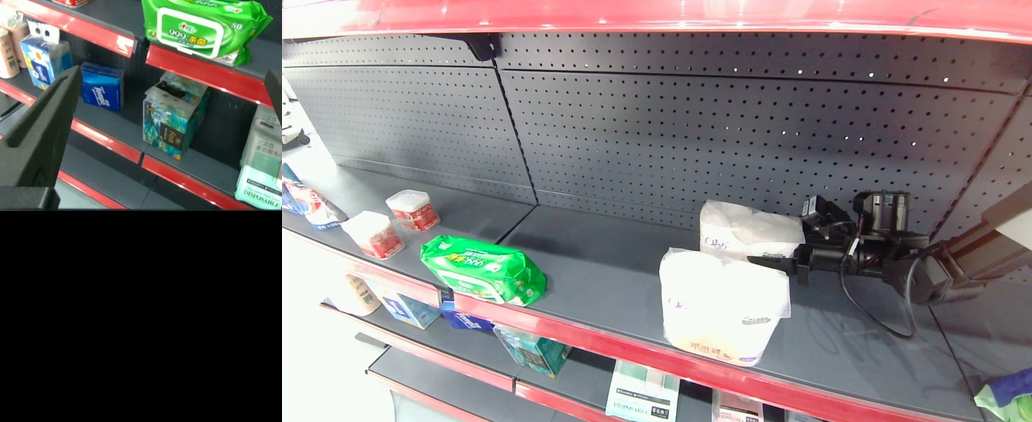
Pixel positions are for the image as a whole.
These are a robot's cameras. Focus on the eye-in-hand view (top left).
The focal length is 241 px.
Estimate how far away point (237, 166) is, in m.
0.712
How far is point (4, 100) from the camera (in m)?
2.057
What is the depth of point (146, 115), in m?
0.673
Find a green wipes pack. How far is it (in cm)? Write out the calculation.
Pixel: (205, 20)
Opposite edges: (142, 10), (257, 36)
Apparent span = sqrt((257 - 142)^2 + (36 - 10)^2) = 118 px
True span ≈ 19.4 cm
Distance = focal length * true span / apparent span = 241 * 19.4 / 118 = 39.6 cm
